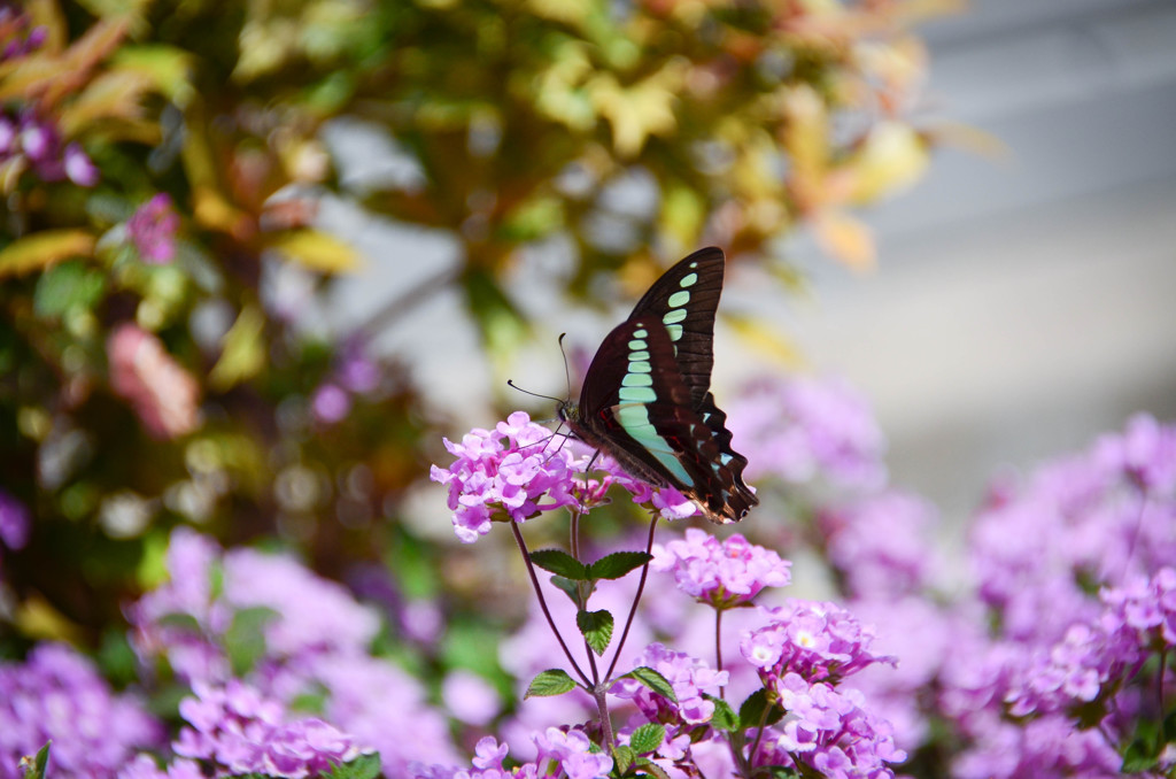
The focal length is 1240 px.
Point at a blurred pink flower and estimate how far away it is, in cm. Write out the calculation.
Location: (153, 383)
Edge pixels: (114, 330), (188, 432)
Apparent span = sqrt((188 - 114)^2 + (432 - 330)^2) = 126 px
True span: about 3.3 cm
Depth = focal length * true span / apparent span = 1240 * 3.3 / 126 = 32.5 cm
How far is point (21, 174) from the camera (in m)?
0.294
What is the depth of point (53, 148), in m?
0.291
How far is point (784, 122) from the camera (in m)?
0.380
